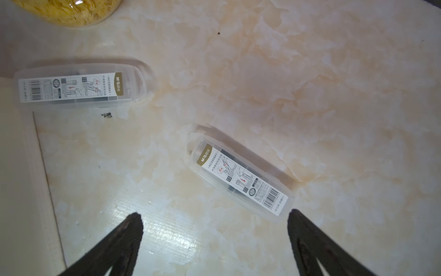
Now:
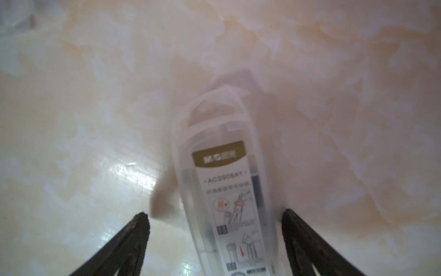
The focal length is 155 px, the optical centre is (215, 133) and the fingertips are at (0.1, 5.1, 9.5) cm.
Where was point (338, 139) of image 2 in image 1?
[269, 141]
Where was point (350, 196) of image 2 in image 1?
[280, 168]
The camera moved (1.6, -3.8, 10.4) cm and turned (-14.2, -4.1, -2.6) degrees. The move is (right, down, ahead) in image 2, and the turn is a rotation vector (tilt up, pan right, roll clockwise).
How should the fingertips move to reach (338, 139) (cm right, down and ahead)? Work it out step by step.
In image 1: (269, 141)
Lens distortion: small
With the camera's turn undone = (269, 141) rotated by (14.2, 4.1, 2.6) degrees = (283, 105)
Parallax in x = 283 − 338 = -55 px
Pixels from centre = 283 − 215 = 68 px
Depth = (focal length × move right − pixels from centre × move ahead) / parallax = (155 × 1.6 − 68 × 10.4) / (-55) = (248 − 707.2) / (-55) = -459.2 / (-55) = 8.3 cm
Right of the camera = (x − centre x) × depth / focal length = (338 − 215) × 8.3 / 155 = 6.6 cm
Down from the camera = (y − centre y) × depth / focal length = (139 − 133) × 8.3 / 155 = 0.3 cm
Offset = (right, down, depth) − fingertips = (6.6, 0.3, 8.3) − (0.1, 5.1, 9.5) = (6.5, -4.8, -1.2) cm
Would the fingertips close on that exact spot? no
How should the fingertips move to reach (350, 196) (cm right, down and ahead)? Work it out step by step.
In image 1: (280, 168)
Lens distortion: small
With the camera's turn undone = (280, 168) rotated by (14.2, 4.1, 2.6) degrees = (291, 133)
Parallax in y = 133 − 196 = -63 px
Pixels from centre = 133 − 133 = 0 px
Depth = (focal length × move down − pixels from centre × move ahead) / parallax = (155 × (-3.8) − 0 × 10.4) / (-63) = (-589 − 0) / (-63) = -589 / (-63) = 9.3 cm
Right of the camera ≈ 8.2 cm
Down from the camera ≈ 3.5 cm
Offset = (right, down, depth) − fingertips = (8.2, 3.5, 9.3) − (0.1, 5.1, 9.5) = (8.1, -1.6, -0.2) cm
Would the fingertips close on that exact spot? no
